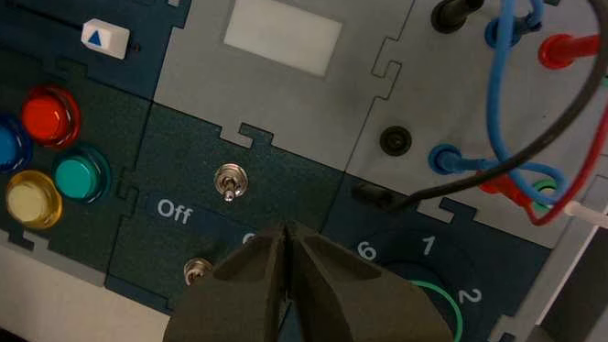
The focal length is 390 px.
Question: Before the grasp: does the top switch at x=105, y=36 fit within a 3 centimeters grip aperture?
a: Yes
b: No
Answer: a: Yes

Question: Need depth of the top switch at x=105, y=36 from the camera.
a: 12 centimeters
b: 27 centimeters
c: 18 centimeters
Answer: c: 18 centimeters

